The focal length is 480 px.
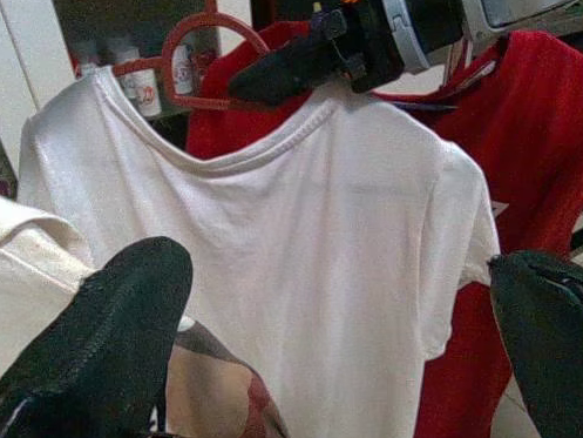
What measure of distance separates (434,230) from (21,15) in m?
0.63

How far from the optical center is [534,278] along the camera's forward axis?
85mm

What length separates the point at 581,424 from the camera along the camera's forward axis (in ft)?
0.23

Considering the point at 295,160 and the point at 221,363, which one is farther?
the point at 295,160

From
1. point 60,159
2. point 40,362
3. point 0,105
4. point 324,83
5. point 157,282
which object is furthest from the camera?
point 0,105

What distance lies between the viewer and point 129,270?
8.1 cm

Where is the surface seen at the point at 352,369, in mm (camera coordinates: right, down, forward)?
(56, 136, 427)

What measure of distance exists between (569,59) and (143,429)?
410mm

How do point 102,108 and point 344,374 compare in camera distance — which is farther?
point 344,374

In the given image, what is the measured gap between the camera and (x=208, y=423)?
22.9cm

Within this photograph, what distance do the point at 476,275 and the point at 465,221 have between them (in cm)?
5.8

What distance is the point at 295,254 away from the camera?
0.37 m

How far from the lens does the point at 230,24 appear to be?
0.30m

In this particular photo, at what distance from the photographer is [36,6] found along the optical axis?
0.65 meters

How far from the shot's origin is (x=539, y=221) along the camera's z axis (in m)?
0.43

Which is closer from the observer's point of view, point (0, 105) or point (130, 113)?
point (130, 113)

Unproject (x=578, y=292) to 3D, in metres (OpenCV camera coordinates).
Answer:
(0.047, 0.012, 0.076)

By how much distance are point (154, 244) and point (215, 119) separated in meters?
0.36

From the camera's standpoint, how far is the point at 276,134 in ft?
1.04

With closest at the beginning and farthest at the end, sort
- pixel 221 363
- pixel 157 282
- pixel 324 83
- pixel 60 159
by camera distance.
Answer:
pixel 157 282 < pixel 221 363 < pixel 324 83 < pixel 60 159

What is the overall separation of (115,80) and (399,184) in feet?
0.69

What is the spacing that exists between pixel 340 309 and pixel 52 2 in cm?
58.7

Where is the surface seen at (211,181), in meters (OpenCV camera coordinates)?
(-0.058, -0.027, 0.353)
